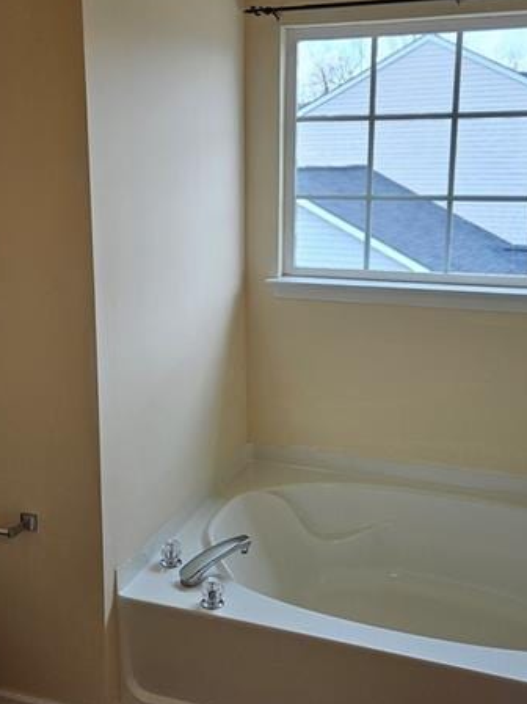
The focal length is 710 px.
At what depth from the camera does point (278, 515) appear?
252 cm

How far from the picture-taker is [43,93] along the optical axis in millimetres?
1602

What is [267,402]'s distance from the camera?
2764 millimetres

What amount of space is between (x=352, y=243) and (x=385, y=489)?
89cm

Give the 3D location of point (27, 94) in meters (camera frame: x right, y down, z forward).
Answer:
(-0.54, -0.59, 1.62)

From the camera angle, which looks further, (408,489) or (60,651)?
(408,489)

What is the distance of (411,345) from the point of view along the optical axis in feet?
8.30

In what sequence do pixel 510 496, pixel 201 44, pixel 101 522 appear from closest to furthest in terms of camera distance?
1. pixel 101 522
2. pixel 201 44
3. pixel 510 496

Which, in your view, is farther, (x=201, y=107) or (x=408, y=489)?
(x=408, y=489)

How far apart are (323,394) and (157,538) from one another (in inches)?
34.6

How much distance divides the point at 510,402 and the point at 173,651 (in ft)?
4.50

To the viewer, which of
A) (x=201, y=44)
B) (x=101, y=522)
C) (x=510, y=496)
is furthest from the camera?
(x=510, y=496)

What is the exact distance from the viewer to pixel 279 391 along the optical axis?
2.74 m

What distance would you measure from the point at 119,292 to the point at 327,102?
122cm

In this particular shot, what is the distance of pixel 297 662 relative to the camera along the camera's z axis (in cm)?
180

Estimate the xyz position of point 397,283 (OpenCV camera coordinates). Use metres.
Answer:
(0.48, -0.25, 2.55)

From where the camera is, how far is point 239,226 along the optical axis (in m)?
2.58

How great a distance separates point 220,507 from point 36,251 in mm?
1084

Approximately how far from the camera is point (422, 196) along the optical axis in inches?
98.0

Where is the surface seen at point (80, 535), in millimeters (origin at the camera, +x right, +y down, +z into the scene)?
(-464, 465, 1827)

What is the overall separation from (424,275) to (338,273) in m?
0.31

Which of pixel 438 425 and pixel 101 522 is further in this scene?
pixel 438 425

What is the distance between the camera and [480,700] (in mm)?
1660
